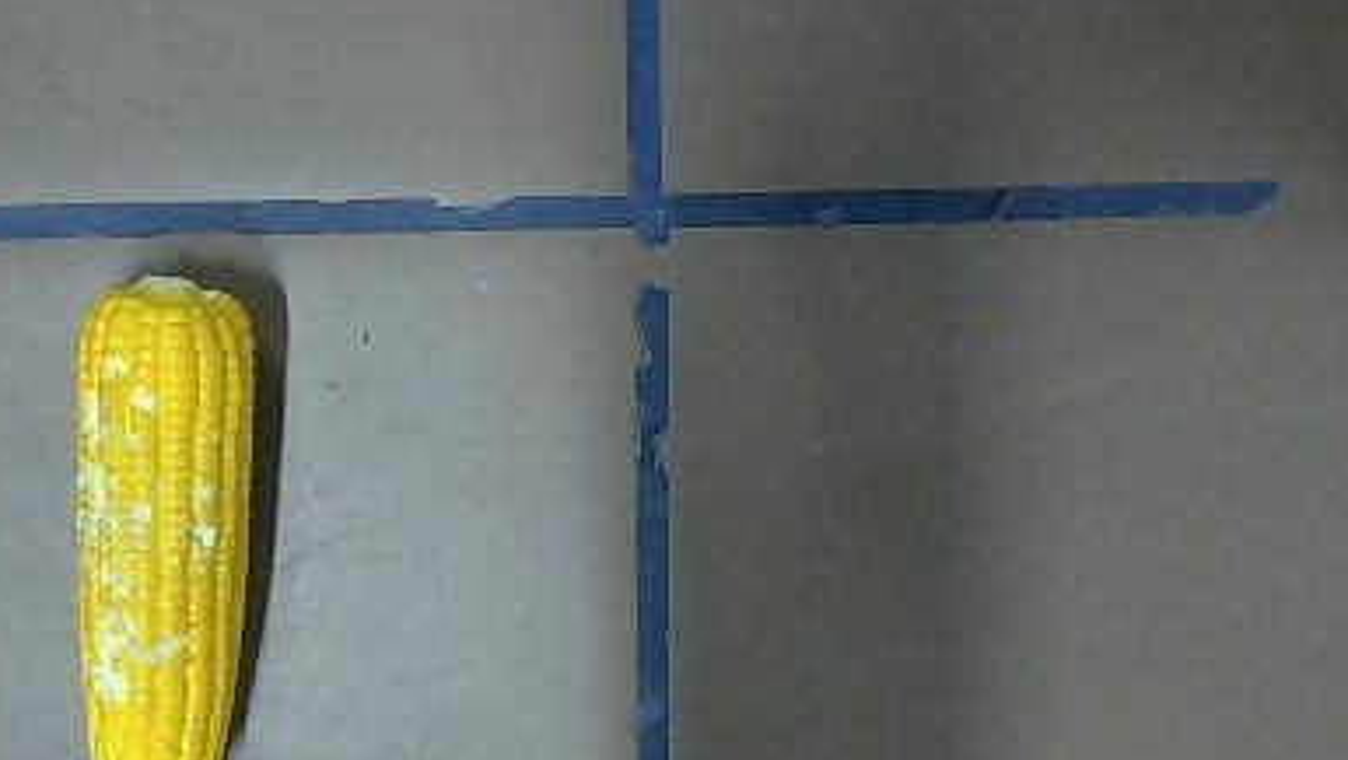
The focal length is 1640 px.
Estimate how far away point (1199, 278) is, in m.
0.475
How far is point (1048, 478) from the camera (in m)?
0.488
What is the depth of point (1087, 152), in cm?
46.8
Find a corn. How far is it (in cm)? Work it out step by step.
Pixel: (169, 372)
Endpoints: (78, 581), (243, 581)
Size in pixels = 243 - 78 = 165 px
Real size ≈ 4.5 cm
Depth = focal length * real size / size in pixels = 1640 * 4.5 / 165 = 44.7 cm
